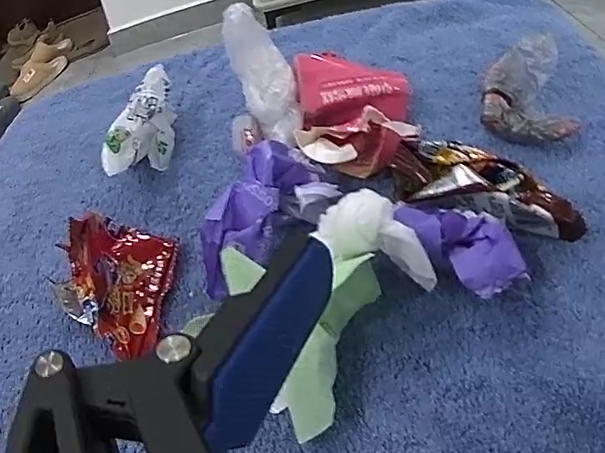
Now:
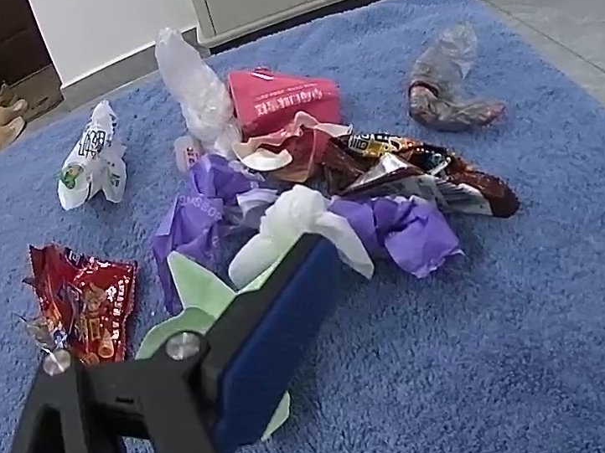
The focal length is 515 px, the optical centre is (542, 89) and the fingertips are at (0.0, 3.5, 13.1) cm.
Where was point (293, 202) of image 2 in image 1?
[361, 207]
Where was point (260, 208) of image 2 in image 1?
[319, 204]
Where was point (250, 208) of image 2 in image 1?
[308, 202]
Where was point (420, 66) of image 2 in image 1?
[495, 72]
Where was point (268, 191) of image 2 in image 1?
[328, 185]
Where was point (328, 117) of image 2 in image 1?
[397, 114]
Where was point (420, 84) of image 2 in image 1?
[494, 91]
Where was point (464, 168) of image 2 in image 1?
[536, 187]
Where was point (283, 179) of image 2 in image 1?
[344, 173]
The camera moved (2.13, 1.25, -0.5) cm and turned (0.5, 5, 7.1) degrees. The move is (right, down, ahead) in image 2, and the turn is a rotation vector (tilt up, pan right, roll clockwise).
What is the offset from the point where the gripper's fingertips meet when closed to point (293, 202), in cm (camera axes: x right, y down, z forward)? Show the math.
Match in image 1: (361, 207)
Lens distortion: too large to triangulate
Depth ≈ 20.2 cm
Right of the camera ≈ -10.8 cm
Down from the camera ≈ 4.9 cm
From the fingertips = (right, down, depth) - fingertips = (-10.8, 4.9, 20.2) - (0.0, 3.5, 13.1) = (-10.8, 1.4, 7.1) cm
Between the fingers? no
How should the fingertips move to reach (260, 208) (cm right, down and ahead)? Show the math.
Match in image 1: (319, 204)
Lens distortion: too large to triangulate
Depth ≈ 23.5 cm
Right of the camera ≈ -14.7 cm
Down from the camera ≈ 6.2 cm
From the fingertips = (right, down, depth) - fingertips = (-14.7, 6.2, 23.5) - (0.0, 3.5, 13.1) = (-14.7, 2.7, 10.4) cm
Between the fingers? no
